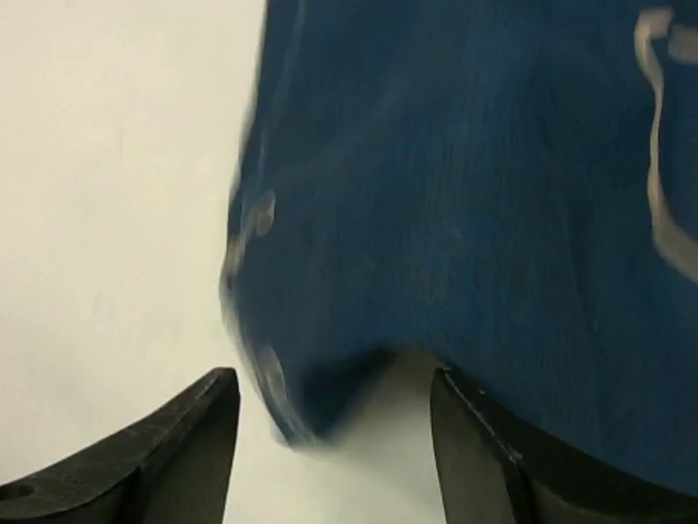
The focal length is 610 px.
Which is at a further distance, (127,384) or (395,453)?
(127,384)

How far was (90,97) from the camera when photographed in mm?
326

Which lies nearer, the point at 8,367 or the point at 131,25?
the point at 8,367

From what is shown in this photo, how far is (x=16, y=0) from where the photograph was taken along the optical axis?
360mm

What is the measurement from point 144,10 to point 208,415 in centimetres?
29.1

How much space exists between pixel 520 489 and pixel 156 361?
0.225 meters

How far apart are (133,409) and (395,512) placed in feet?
0.410

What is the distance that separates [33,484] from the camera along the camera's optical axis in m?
0.075

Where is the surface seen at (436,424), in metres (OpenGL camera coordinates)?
(0.020, -0.038, -0.140)

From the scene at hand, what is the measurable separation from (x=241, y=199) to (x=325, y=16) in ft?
0.288

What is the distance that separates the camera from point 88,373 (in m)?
0.278

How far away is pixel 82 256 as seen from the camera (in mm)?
297

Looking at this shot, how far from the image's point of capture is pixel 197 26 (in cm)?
32.4

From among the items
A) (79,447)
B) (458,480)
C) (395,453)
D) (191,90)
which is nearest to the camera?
(458,480)

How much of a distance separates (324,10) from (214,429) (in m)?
0.195

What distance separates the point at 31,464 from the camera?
0.270 meters

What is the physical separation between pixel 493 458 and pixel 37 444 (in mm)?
255

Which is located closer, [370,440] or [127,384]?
[370,440]

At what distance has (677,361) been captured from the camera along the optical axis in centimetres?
20.7

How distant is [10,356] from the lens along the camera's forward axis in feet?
0.950

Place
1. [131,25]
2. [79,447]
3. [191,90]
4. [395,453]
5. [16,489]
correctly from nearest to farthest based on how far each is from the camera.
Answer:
[16,489] < [395,453] < [79,447] < [191,90] < [131,25]

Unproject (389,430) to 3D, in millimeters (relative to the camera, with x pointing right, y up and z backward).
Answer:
(16, -68, -243)

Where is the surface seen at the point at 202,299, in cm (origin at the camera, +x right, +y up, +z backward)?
(-6.7, -1.7, -27.7)
